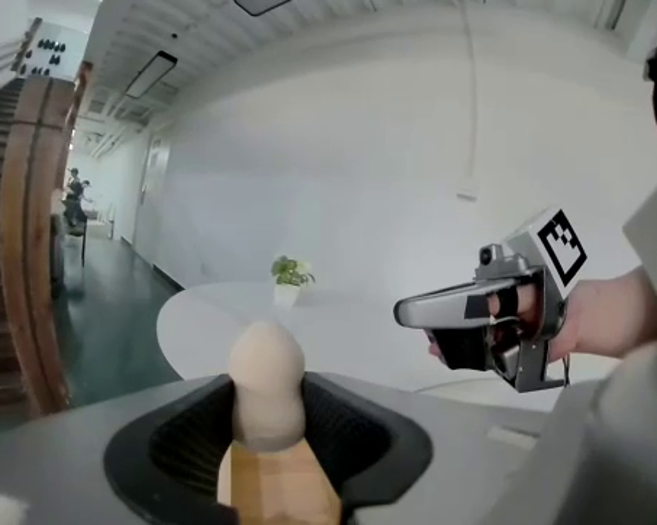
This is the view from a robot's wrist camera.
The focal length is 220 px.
Q1. From where this photo was taken, how far away is the point at [267, 367]?
A1. Looks like 0.10 meters.

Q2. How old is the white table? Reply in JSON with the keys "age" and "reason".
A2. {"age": null, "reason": "I can't tell the table's age from a photo."}

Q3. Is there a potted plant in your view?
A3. Yes, there is a small green plant in a white pot.

Q4. depth check: pixel [142, 126] vs pixel [157, 93], which is farther
A4. Pixel [142, 126] is deeper.

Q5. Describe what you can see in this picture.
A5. A pale, rounded object is between the black jaws of a gripper in the foreground, with a small potted plant on a white table beyond it, a person's hand holding a device with a black-and-white marker on the right, and a corridor with a dark green floor on the left.

